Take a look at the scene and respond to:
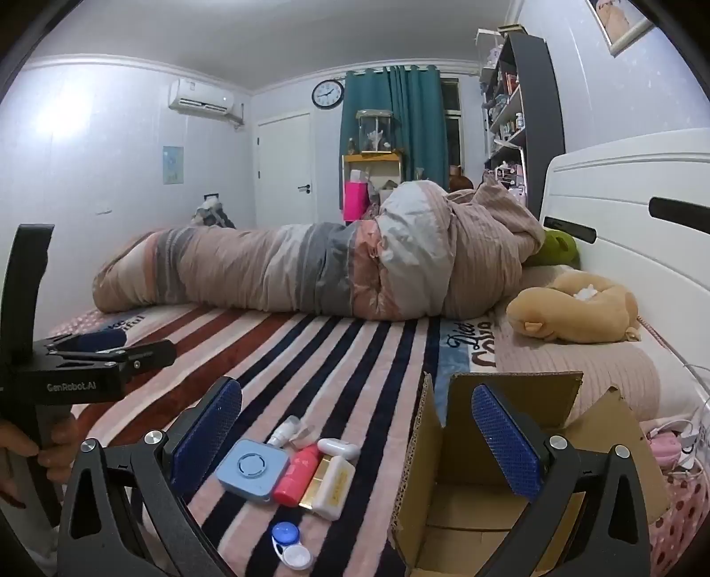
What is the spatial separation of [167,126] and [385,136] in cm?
227.9

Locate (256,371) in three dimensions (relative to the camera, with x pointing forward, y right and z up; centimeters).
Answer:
(52.1, -20.0, -13.9)

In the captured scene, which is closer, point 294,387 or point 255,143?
point 294,387

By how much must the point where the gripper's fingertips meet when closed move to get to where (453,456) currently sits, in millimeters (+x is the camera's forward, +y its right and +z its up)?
(123, 107, -131)

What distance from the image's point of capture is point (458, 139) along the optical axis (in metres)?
2.469

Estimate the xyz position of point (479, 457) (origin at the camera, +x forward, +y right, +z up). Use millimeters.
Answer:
(241, 135, -168)

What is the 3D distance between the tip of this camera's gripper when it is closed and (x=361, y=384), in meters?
0.373

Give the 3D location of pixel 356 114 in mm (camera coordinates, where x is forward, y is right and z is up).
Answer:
(2406, 22, 2007)

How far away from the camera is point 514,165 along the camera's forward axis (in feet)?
5.390

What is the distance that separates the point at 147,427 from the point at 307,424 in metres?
0.287

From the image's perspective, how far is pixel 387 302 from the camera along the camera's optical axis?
0.691 m

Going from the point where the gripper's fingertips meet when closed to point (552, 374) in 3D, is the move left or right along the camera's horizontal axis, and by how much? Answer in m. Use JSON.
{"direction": "right", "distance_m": 0.171}

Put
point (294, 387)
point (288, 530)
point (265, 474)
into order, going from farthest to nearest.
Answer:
point (294, 387), point (265, 474), point (288, 530)

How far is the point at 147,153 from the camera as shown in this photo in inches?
66.10

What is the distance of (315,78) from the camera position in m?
2.518

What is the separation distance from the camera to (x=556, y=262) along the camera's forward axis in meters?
0.700

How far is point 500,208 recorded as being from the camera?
0.629 metres

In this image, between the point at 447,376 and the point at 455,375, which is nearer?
the point at 455,375

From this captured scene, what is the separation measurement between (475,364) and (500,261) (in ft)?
0.834

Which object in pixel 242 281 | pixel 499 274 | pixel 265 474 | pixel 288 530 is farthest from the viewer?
pixel 242 281

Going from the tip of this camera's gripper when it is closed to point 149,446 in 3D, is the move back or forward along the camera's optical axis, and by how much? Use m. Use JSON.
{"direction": "back", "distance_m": 0.071}

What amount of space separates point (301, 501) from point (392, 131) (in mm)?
3061

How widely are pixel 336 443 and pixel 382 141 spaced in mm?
2895

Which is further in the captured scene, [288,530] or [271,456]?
[271,456]

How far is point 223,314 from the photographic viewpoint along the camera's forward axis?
0.768 m

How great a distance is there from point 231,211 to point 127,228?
144.6cm

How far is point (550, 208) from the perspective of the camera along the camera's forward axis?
1.052 m
